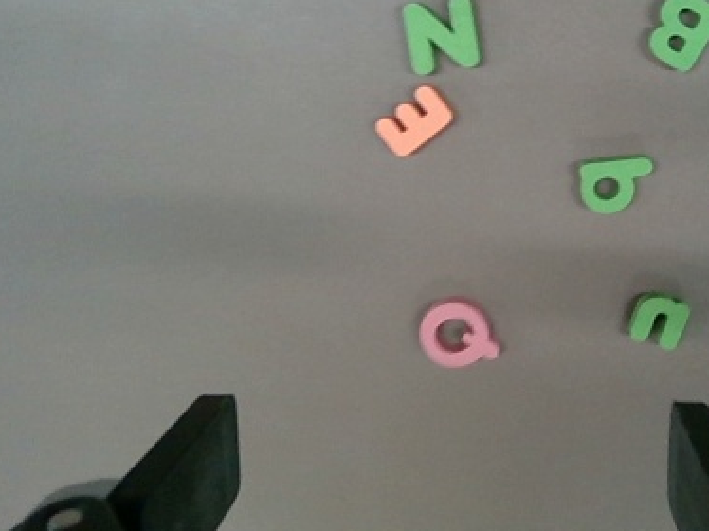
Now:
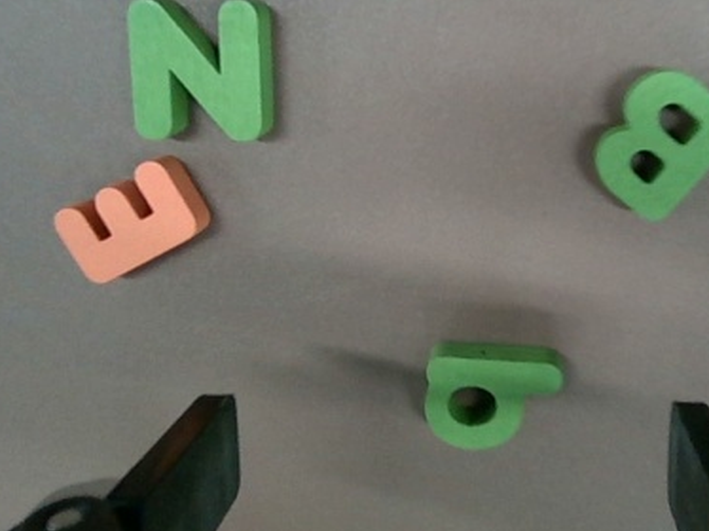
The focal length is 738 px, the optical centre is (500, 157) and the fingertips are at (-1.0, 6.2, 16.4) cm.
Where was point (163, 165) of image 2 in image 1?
[430, 88]
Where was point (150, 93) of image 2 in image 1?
[420, 52]
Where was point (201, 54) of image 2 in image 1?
[444, 26]
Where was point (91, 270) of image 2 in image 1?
[398, 149]
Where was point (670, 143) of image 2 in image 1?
[686, 29]
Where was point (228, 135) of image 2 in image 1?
[461, 66]
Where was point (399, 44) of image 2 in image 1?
[538, 4]
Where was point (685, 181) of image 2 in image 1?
[697, 47]
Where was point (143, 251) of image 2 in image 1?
[423, 135]
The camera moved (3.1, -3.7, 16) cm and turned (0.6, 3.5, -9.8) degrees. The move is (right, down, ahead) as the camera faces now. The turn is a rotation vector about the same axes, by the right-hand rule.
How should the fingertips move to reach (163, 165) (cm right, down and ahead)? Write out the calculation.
Match in image 1: (430, 88)
Lens distortion: small
Corrected for the turn = (430, 88) rotated by (-0.6, -3.5, 9.8) degrees = (397, 80)
Parallax in x = 397 - 163 = 234 px
Pixels from centre = 397 - 500 = -103 px
Depth = (focal length · move right - pixels from centre · move ahead) / parallax = (738 · 3.1 - (-103) · 16) / 234 = (2287.8 - (-1648)) / 234 = 3935.8 / 234 = 16.8 cm
Right of the camera = (x - centre x) · depth / focal length = (163 - 500) · 16.8 / 738 = -7.7 cm
Down from the camera = (y - centre y) · depth / focal length = (165 - 157) · 16.8 / 738 = 0.2 cm
From the fingertips = (right, down, depth) - fingertips = (-7.7, 0.2, 16.8) - (-1.0, 6.2, 16.4) = (-6.7, -6.0, 0.4) cm
If I closed now, would that point be between the fingertips? no
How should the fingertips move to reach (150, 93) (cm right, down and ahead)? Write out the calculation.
Match in image 1: (420, 52)
Lens distortion: small
Corrected for the turn = (420, 52) rotated by (-0.6, -3.5, 9.8) degrees = (393, 43)
Parallax in x = 393 - 150 = 243 px
Pixels from centre = 393 - 500 = -107 px
Depth = (focal length · move right - pixels from centre · move ahead) / parallax = (738 · 3.1 - (-107) · 16) / 243 = (2287.8 - (-1712)) / 243 = 3999.8 / 243 = 16.5 cm
Right of the camera = (x - centre x) · depth / focal length = (150 - 500) · 16.5 / 738 = -7.8 cm
Down from the camera = (y - centre y) · depth / focal length = (93 - 157) · 16.5 / 738 = -1.4 cm
From the fingertips = (right, down, depth) - fingertips = (-7.8, -1.4, 16.5) - (-1.0, 6.2, 16.4) = (-6.8, -7.6, 0.1) cm
If I closed now, would that point be between the fingertips? no
